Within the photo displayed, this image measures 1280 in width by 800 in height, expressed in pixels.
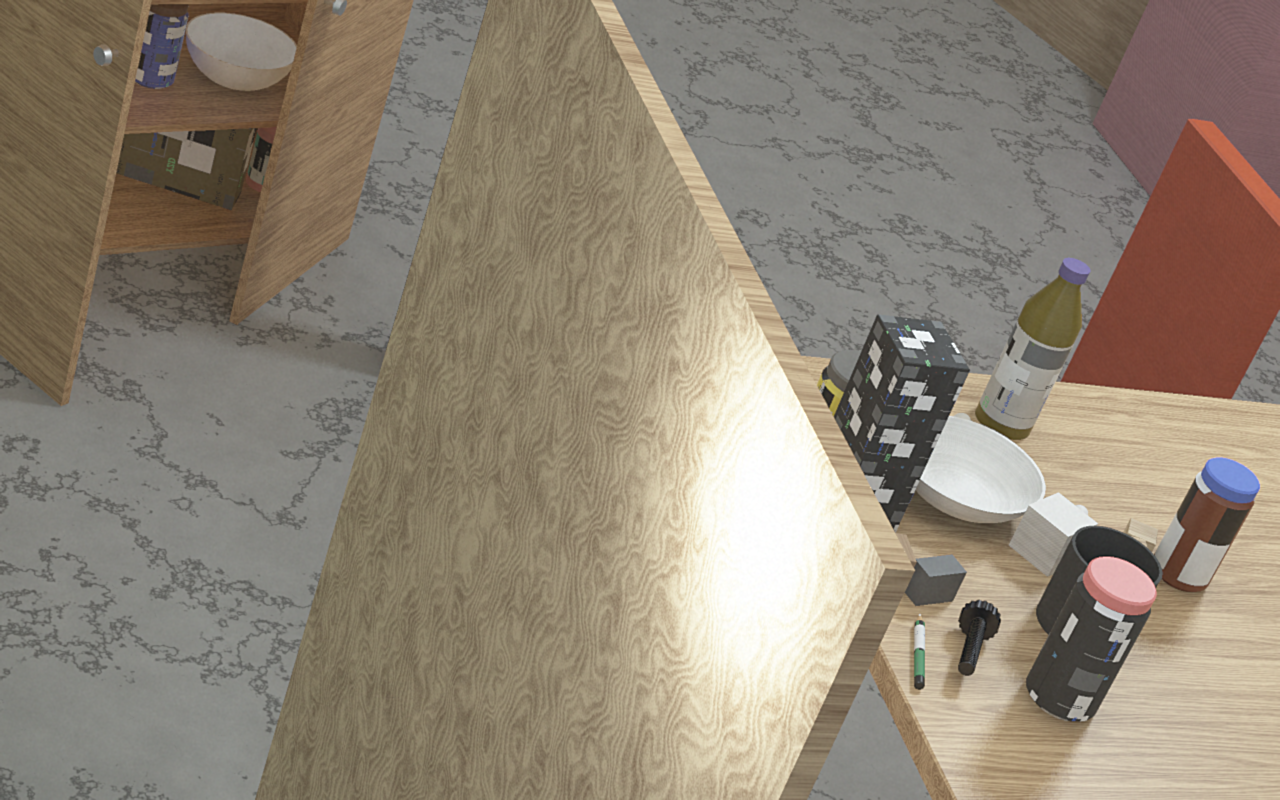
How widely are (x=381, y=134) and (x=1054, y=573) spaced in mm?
2327

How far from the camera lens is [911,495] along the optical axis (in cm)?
224.8

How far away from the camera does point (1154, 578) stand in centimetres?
220.4

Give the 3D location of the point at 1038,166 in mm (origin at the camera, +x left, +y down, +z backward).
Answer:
(-860, -504, -5042)

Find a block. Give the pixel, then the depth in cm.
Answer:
(935, 580), 217.8 cm

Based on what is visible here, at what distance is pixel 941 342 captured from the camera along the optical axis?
2.193 m

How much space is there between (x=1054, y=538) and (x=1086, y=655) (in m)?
0.233

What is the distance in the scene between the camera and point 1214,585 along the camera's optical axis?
7.796 ft

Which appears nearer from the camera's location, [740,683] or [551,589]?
[740,683]

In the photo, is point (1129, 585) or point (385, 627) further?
point (385, 627)

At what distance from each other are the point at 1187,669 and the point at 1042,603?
6.11 inches

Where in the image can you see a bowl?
(979,475)

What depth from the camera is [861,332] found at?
13.831 ft

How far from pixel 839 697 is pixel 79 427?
6.896 feet

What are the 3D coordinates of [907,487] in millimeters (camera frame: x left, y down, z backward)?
(-256, 84, -2240)

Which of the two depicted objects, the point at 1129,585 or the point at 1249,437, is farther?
the point at 1249,437

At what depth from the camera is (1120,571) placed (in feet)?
6.792

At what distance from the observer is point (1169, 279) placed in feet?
12.764

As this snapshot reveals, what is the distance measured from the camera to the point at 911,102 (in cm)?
511.7
